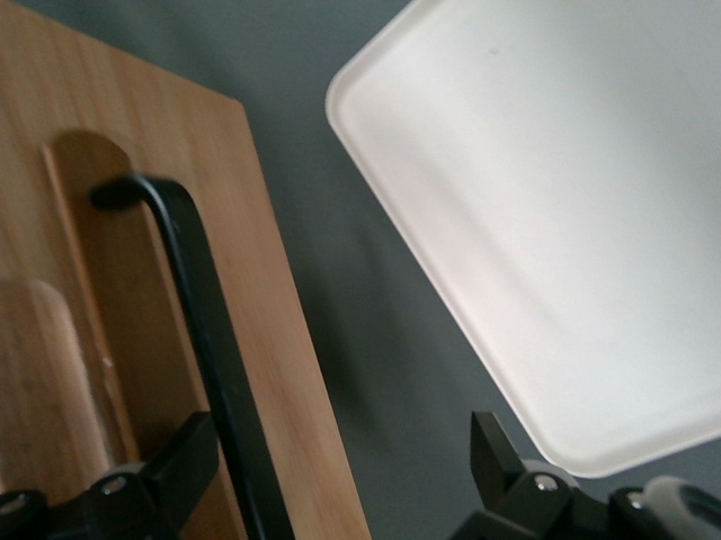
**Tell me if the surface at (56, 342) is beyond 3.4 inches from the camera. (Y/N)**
Y

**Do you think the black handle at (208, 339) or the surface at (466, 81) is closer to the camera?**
the black handle at (208, 339)

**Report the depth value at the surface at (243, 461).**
0.13 metres

